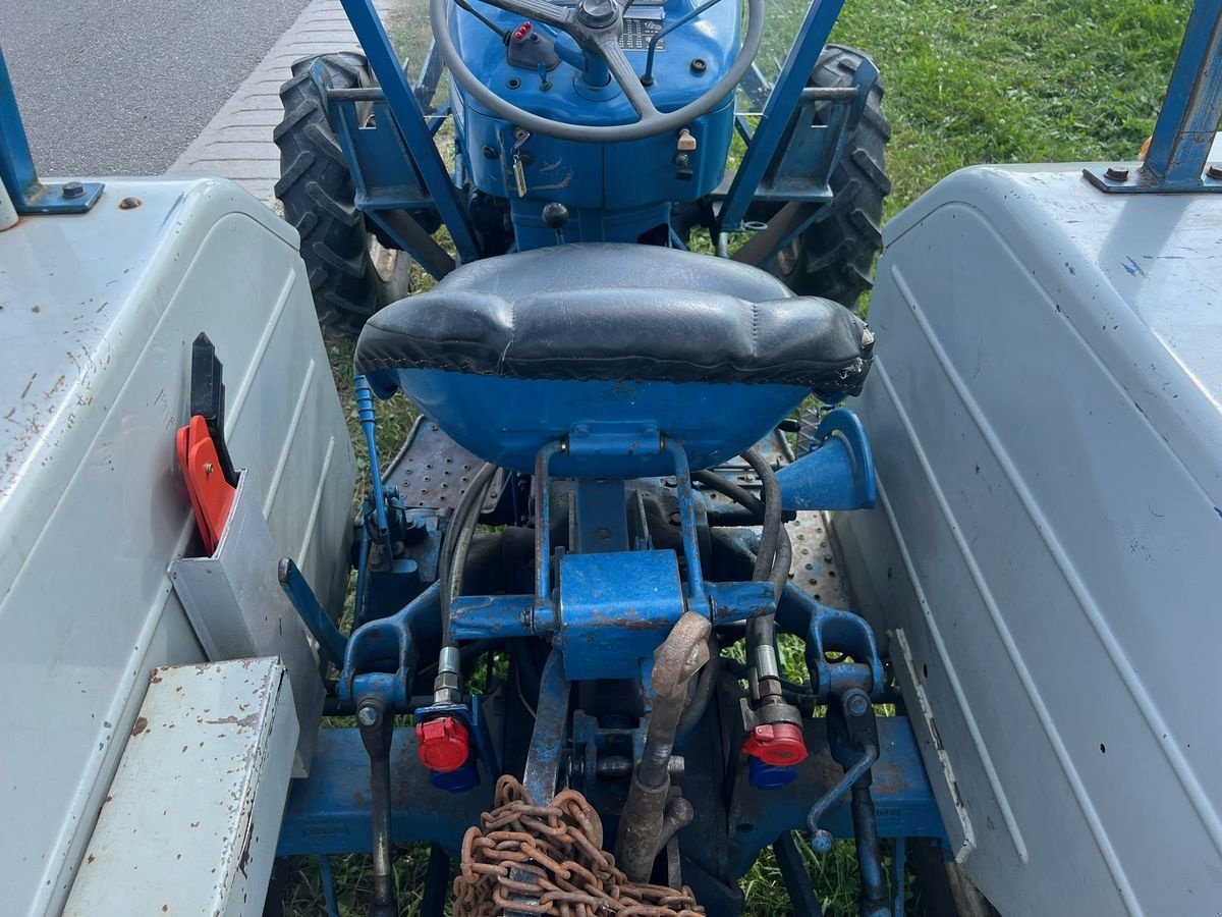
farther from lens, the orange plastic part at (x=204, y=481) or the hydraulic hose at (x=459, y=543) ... hydraulic hose
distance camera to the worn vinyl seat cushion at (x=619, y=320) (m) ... 1.32
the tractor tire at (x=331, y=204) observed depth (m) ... 2.48
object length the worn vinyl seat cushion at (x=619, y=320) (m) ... 0.46
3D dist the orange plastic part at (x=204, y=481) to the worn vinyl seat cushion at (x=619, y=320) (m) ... 0.43
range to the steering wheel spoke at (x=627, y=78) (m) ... 1.77
